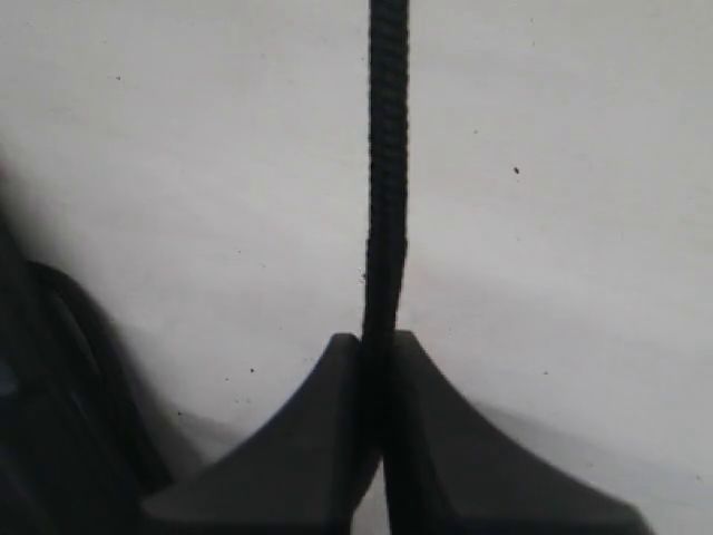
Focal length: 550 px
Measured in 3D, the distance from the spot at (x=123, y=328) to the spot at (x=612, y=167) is 0.184 metres.
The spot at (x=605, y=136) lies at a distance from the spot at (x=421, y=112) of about 0.065 metres.
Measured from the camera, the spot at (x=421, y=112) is 0.203 metres away.
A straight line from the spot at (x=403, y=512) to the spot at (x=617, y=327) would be 0.132 metres long.
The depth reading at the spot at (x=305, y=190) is 0.203 metres.
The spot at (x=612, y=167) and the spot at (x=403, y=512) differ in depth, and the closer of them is the spot at (x=403, y=512).
